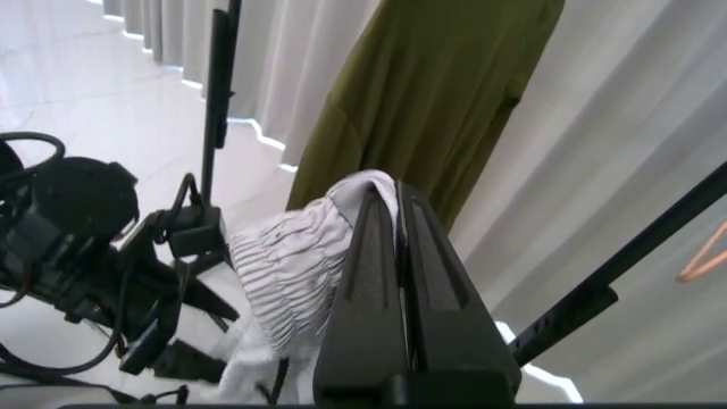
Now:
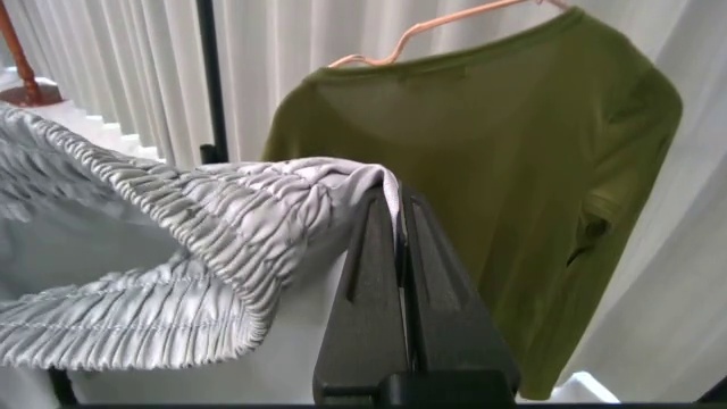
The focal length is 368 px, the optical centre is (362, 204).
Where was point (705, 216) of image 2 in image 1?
[636, 193]
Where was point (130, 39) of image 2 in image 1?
out of view
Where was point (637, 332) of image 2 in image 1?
[557, 288]
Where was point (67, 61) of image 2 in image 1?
out of view
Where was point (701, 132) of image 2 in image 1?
[653, 118]
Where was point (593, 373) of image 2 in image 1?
[512, 320]
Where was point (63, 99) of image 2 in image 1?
out of view
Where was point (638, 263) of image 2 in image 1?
[574, 227]
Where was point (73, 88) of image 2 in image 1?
out of view
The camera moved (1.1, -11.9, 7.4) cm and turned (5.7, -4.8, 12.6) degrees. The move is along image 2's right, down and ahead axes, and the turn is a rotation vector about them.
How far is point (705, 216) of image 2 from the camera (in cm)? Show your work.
Match in image 1: (636, 193)
Lens distortion: small
Without the rotation = (636, 193) rotated by (-5.7, 4.8, -12.6) degrees = (679, 163)
Shift in y = 163 - 216 = -53 px
Pixels from centre = 163 - 204 = -41 px
Depth = (focal length * move down - pixels from centre * move ahead) / shift = (368 * (-11.9) - (-41) * 7.4) / (-53) = (-4379.2 - (-303.4)) / (-53) = -4075.8 / (-53) = 76.9 cm
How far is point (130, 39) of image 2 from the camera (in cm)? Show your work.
Match in image 1: out of view, so can't triangulate
Estimated depth ~ 159.2 cm
